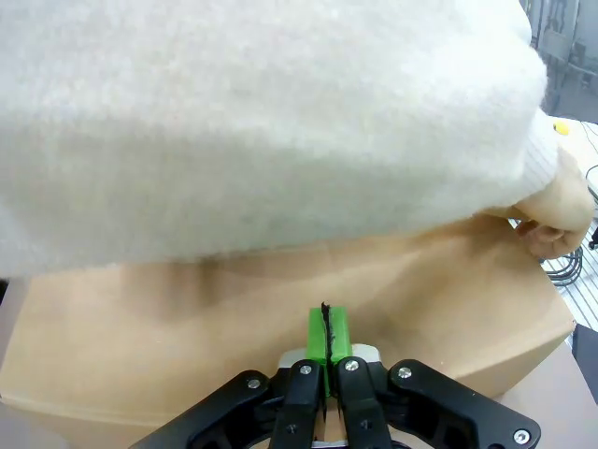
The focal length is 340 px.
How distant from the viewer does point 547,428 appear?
0.629 feet

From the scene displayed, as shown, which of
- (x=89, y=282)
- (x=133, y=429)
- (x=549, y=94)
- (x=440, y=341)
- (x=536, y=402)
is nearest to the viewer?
(x=133, y=429)

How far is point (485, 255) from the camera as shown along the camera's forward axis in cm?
20.2

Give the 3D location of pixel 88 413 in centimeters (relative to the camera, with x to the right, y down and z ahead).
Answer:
(-10.3, 9.2, 12.6)

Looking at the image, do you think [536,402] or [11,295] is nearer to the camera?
[536,402]

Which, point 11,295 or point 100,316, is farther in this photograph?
point 11,295

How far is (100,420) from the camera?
12.6 centimetres

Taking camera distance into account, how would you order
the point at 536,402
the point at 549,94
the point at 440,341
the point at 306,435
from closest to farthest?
the point at 306,435
the point at 440,341
the point at 536,402
the point at 549,94

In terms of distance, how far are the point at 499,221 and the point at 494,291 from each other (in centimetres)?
6.9

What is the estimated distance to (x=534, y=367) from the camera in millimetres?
190

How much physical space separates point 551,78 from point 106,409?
353.1 cm

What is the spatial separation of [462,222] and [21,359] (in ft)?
1.00

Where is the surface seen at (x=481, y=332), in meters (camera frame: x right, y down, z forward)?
(0.103, 0.058, 0.163)

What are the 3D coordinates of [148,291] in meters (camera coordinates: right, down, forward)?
(-0.087, 0.037, 0.183)

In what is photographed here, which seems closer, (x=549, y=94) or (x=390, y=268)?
(x=390, y=268)

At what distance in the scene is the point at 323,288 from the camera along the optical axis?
18.6 cm

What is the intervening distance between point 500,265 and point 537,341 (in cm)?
6.0

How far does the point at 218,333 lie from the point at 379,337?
83 mm

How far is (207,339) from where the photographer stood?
0.16 m

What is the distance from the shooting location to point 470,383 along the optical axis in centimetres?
15.9

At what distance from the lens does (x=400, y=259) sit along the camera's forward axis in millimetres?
201

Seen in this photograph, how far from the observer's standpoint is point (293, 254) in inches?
8.05

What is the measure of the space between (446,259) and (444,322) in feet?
0.15
